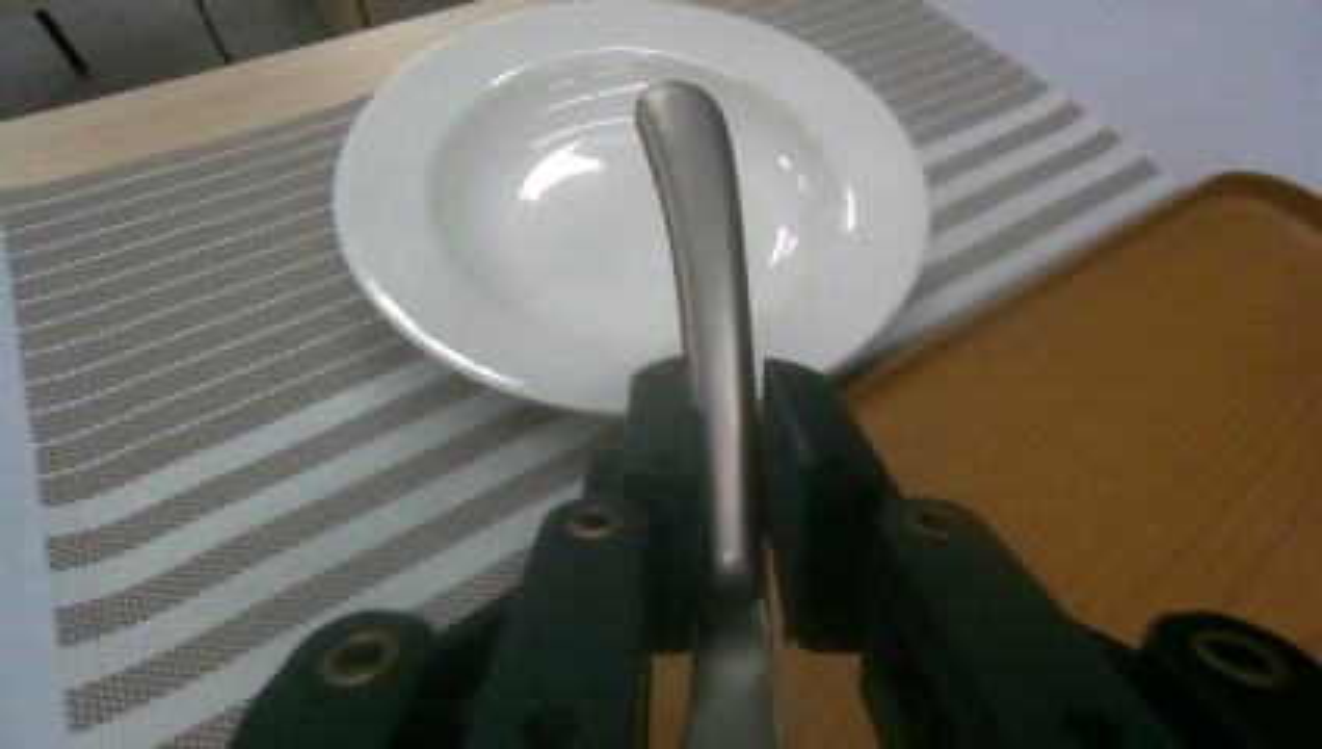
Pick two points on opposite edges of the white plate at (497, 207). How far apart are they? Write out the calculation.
Actual span ~ 20.6 cm
Edges: (346, 255), (909, 145)
Span in the image = sqrt((909 - 346)**2 + (255 - 145)**2) = 574 px
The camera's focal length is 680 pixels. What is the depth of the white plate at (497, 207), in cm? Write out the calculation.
Distance = focal length * actual span / span in the image = 680 * 20.6 / 574 = 24.4 cm
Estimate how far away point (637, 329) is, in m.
0.238
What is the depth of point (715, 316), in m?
0.102
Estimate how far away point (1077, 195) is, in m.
0.301
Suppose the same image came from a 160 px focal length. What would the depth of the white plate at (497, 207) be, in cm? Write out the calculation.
Distance = focal length * actual span / span in the image = 160 * 20.6 / 574 = 5.7 cm
